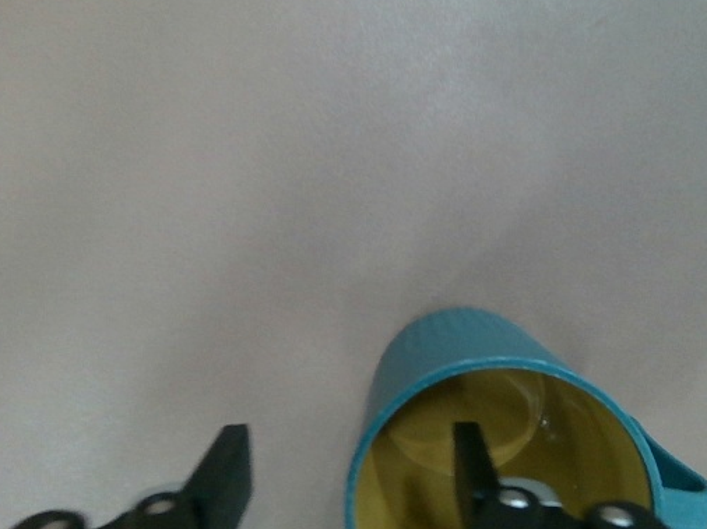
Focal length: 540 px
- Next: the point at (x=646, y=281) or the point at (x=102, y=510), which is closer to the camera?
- The point at (x=646, y=281) is closer.
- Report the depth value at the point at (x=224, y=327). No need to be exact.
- Roughly 24 centimeters.
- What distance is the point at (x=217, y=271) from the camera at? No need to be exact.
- Around 24 centimeters.
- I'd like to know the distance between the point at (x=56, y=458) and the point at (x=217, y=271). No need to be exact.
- Approximately 12 centimeters.
